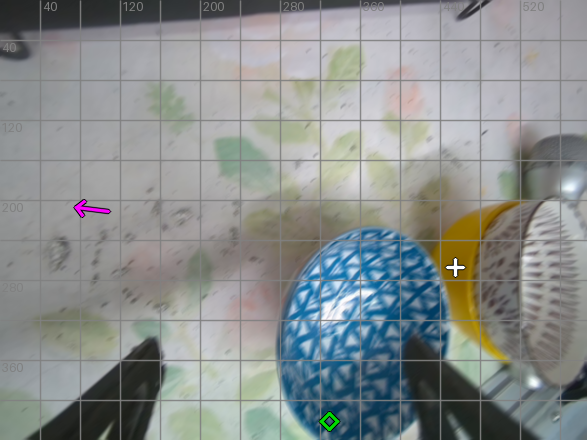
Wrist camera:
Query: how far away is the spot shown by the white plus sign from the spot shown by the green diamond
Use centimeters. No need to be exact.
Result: 13 cm
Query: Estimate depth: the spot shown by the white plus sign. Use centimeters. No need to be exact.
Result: 19 cm
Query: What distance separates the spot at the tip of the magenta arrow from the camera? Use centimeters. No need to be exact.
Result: 14 cm
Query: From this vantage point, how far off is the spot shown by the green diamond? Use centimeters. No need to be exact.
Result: 15 cm
